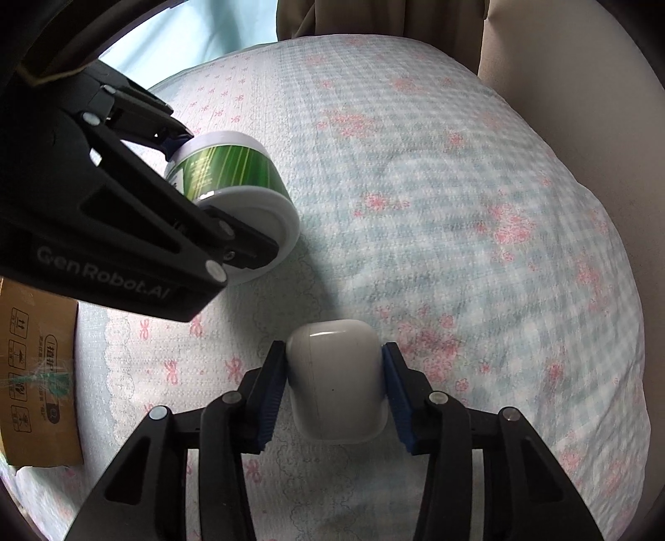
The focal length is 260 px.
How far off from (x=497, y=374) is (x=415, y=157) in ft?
0.538

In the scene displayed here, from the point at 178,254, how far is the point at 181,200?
0.025 metres

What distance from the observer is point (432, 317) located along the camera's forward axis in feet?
0.440

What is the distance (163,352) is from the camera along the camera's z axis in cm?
13.7

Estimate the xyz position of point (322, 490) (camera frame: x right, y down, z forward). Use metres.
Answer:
(-0.005, 0.111, 0.105)

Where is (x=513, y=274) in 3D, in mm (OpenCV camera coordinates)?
(116, -7, 135)

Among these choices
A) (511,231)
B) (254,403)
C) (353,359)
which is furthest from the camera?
(511,231)

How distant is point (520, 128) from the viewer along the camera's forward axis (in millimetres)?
205

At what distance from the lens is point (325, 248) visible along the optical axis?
6.03 inches

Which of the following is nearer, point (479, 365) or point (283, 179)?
point (479, 365)

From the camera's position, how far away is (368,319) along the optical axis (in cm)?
13.6

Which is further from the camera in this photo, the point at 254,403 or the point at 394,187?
the point at 394,187

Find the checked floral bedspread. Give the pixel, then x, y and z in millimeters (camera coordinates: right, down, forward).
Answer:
(457,187), at (92, -72, 162)

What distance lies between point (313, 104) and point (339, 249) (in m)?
0.175

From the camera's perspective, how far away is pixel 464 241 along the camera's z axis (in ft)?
0.485

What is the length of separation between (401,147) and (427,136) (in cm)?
3.3

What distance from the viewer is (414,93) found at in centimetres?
21.6

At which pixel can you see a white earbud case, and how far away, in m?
(336,382), 0.098 m

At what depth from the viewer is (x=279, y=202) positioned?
0.103 m
